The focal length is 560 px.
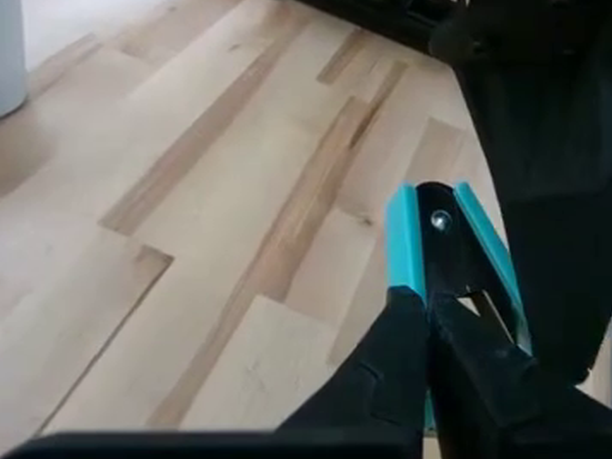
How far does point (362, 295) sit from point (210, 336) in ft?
0.257

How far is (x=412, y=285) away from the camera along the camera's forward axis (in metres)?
0.115

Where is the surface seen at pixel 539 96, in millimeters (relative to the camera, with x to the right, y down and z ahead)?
(52, -30, 117)

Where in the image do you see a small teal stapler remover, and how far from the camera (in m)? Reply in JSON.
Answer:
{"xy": [455, 256], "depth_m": 0.130}

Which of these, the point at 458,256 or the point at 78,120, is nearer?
the point at 458,256

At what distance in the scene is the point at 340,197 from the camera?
0.326m

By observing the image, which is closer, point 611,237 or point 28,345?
point 611,237

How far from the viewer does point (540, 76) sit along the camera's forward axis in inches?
4.60

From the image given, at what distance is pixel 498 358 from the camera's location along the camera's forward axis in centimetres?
7.4

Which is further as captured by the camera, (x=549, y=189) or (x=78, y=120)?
(x=78, y=120)

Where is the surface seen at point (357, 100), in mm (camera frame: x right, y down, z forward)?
(37, -92, 390)

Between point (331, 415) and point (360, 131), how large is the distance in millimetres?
321

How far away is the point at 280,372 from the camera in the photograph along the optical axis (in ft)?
0.824

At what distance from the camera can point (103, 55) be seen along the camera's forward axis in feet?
1.218

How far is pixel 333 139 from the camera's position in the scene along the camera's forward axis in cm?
35.9

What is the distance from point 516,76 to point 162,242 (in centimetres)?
20.7

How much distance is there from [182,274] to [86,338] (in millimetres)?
50

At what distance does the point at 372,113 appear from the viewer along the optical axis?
383mm
